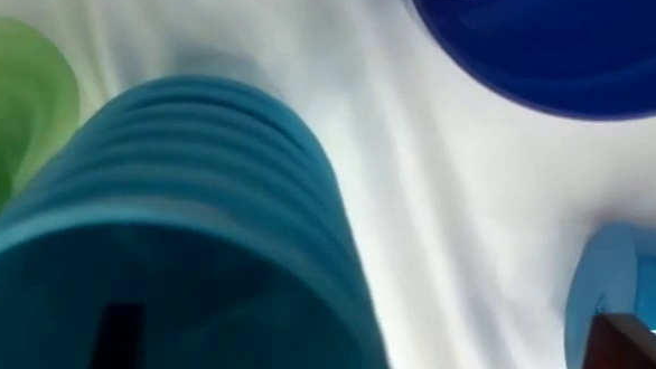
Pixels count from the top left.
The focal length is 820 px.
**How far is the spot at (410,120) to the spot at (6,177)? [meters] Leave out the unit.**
0.178

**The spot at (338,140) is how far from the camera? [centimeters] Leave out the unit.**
33.1

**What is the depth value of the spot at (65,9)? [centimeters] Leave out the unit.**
30.6

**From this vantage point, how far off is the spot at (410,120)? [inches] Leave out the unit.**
13.1

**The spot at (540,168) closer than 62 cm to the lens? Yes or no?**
yes

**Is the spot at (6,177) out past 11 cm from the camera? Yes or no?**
yes

